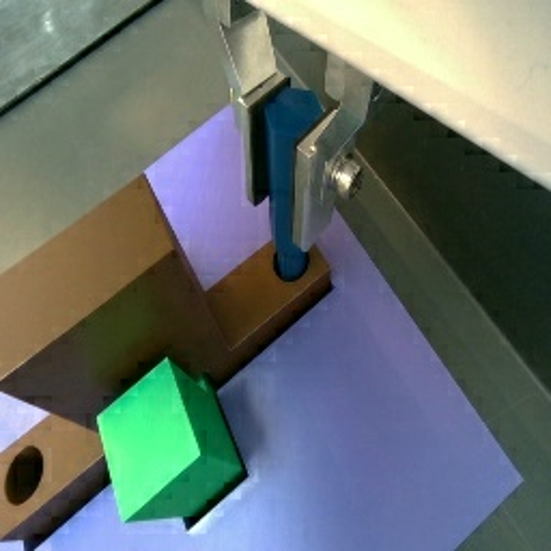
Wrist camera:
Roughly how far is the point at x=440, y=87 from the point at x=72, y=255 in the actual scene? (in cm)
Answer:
11.2 cm
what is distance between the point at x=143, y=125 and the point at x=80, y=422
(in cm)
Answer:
25.5 cm
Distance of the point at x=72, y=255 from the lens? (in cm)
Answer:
11.1 cm
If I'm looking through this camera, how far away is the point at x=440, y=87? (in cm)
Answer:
6.8 cm
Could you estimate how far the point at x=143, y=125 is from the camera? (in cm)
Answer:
32.8 cm
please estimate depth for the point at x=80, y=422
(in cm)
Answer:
13.0 cm
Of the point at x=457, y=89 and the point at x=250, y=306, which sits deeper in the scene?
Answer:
the point at x=250, y=306
